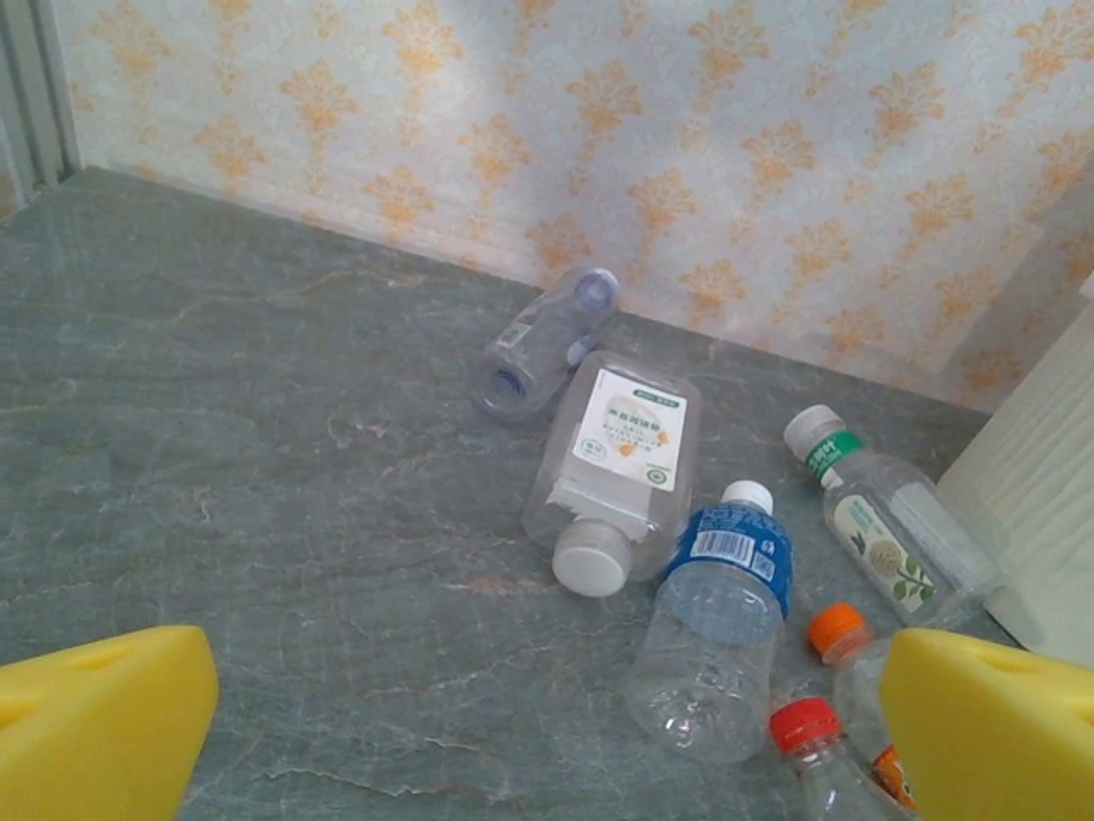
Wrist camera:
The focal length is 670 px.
In screen terms, is the orange-capped bottle at (838, 630) up or down from the white-label bottle at (619, 448)?

down

In the picture, would the orange-capped bottle at (838, 630) be moved right or left to get to the white-label bottle at (619, 448)?

left

In image coordinates, must the purple-capped bottle at (539, 344) move up or down to reach the orange-capped bottle at (838, 630)?

down

Please say whether the green-capped bottle at (889, 531) appears left or right of the white-label bottle at (619, 448) in the photo.

right

In this photo, would you say the purple-capped bottle at (539, 344) is down or up from the blue-label bottle at (727, 565)?

up

To put the purple-capped bottle at (539, 344) where the green-capped bottle at (889, 531) is, should it go right or left in the photo?

right

what's the camera-frame offset from the green-capped bottle at (889, 531) to the blue-label bottle at (727, 565) (left/right, up/down, forward/back)? Answer in cm. Positive means left and up and forward.

[12.3, -0.2, -8.0]

